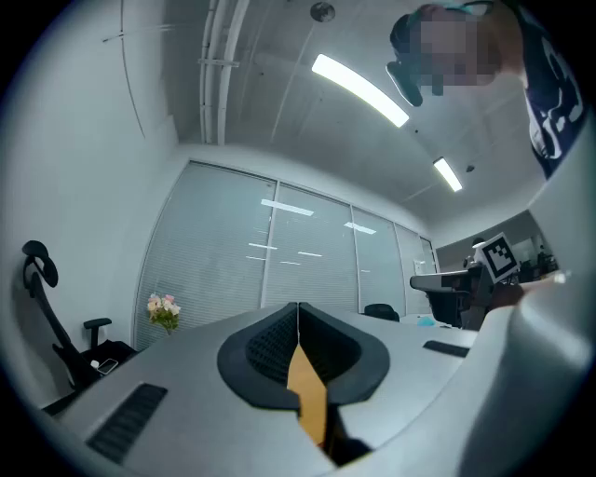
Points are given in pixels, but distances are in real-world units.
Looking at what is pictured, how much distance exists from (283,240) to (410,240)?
8.979 ft

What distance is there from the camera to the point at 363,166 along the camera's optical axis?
8.446 feet

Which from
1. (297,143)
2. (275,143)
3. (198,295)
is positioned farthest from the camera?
(297,143)

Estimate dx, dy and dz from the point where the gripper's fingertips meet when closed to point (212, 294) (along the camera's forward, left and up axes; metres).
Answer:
(0.887, 0.700, -0.422)

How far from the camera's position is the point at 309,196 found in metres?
1.737

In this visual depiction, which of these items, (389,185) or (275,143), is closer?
(275,143)

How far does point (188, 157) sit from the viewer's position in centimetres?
123.1

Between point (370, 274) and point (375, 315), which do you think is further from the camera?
point (370, 274)

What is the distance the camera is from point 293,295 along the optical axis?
1256mm

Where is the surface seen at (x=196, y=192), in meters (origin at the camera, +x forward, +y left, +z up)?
(1.188, 1.011, 0.442)

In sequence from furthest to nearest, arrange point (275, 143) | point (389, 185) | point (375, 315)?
point (389, 185) → point (275, 143) → point (375, 315)

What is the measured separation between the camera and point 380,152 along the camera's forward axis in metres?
2.267

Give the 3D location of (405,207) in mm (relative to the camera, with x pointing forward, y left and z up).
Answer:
(2986, -2703, 739)

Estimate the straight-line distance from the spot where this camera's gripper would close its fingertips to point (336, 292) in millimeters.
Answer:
1490

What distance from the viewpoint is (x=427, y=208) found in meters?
3.313

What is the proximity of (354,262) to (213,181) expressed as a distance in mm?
1864

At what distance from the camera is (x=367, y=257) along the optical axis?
1776 millimetres

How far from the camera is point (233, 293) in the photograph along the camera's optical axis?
1.064 metres

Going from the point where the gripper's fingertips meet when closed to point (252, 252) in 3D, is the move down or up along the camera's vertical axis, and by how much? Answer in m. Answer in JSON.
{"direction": "down", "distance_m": 0.087}

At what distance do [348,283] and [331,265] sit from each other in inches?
11.93

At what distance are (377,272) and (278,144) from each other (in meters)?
2.317

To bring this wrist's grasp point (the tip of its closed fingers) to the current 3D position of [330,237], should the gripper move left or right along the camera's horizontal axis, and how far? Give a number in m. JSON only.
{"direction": "right", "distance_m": 0.377}

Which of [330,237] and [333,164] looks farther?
[333,164]

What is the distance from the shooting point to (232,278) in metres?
1.105

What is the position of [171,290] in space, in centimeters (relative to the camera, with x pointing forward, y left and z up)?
(86.4, 101.0, -43.1)

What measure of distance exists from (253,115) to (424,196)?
4.369m

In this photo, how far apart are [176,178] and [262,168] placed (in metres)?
0.965
